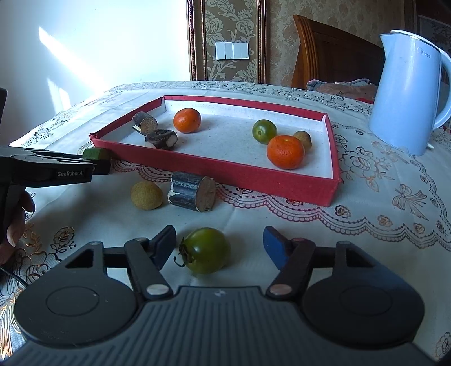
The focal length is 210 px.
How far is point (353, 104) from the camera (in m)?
0.487
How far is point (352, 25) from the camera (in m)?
1.048
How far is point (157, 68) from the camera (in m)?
0.873
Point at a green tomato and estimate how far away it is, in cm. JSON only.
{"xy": [204, 250], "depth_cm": 12.9}
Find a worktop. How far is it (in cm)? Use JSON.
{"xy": [366, 225], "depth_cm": 16.3}
